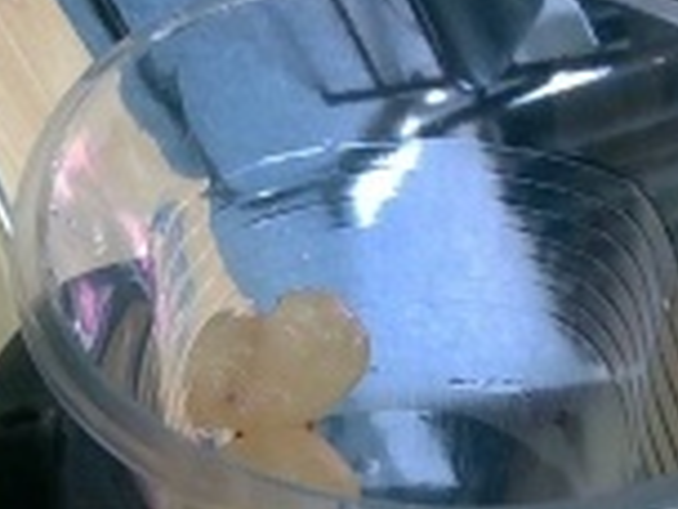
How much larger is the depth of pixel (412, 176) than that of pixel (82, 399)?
about 6.2 centimetres
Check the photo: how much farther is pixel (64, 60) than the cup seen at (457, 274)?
about 26.8 centimetres
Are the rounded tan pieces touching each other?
Yes, they are touching
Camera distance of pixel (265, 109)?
about 11.4 centimetres
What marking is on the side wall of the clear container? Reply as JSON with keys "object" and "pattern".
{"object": "clear container", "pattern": "ridged lines"}
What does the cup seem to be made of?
Clear plastic
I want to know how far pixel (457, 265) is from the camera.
about 13.6 centimetres
